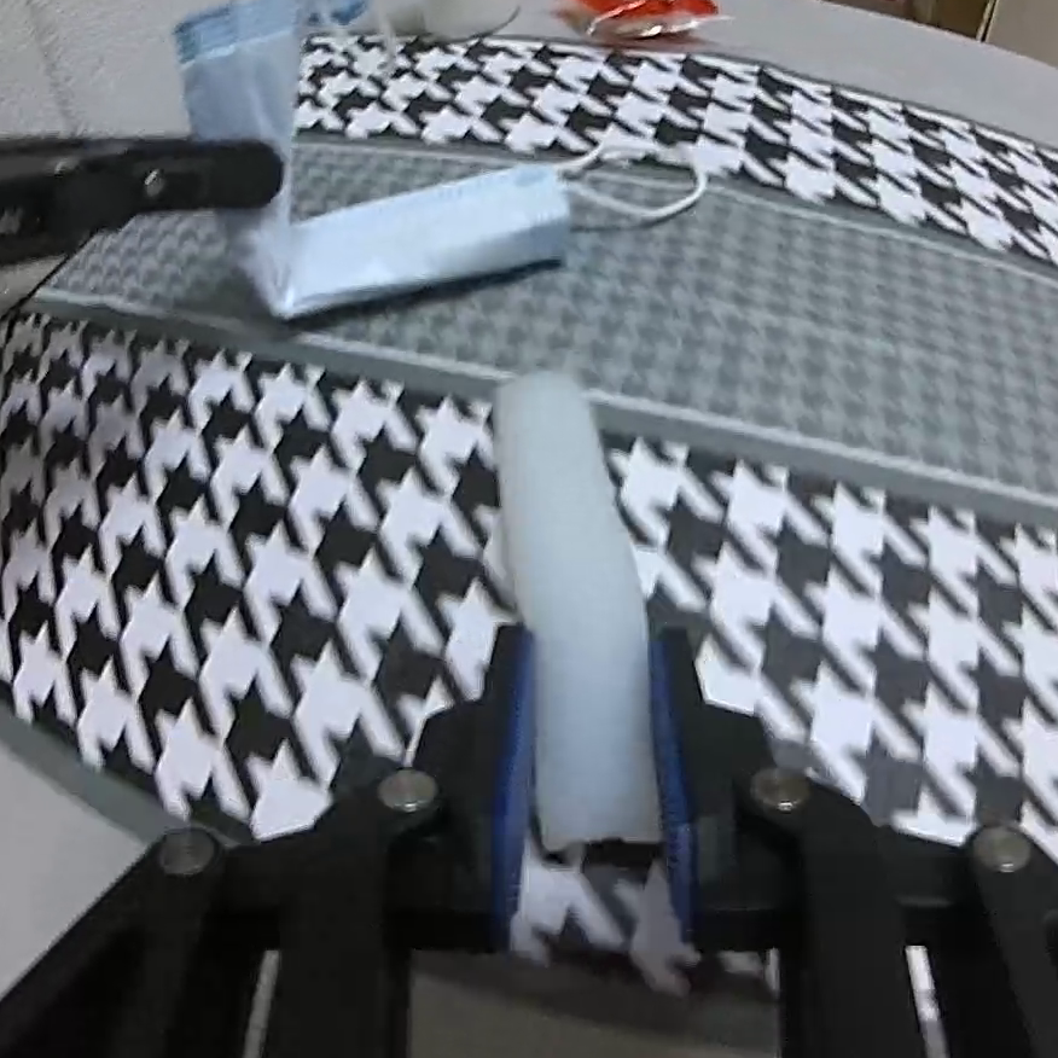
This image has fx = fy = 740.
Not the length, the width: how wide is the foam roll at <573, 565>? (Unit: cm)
Roughly 2.1 cm.
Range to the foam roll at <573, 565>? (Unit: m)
About 0.130 m from the camera.
